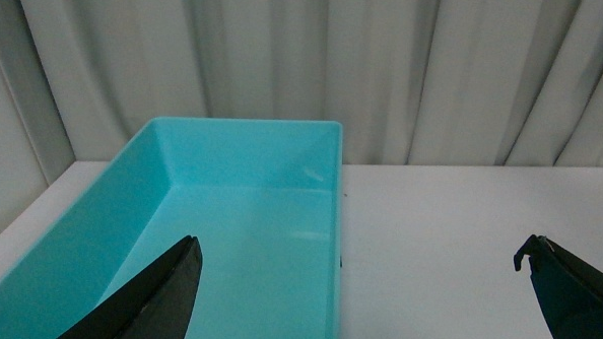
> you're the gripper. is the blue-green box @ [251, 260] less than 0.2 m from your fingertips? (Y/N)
N.
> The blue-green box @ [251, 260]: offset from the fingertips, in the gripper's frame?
Left 0.084 m, down 0.249 m, forward 0.244 m.
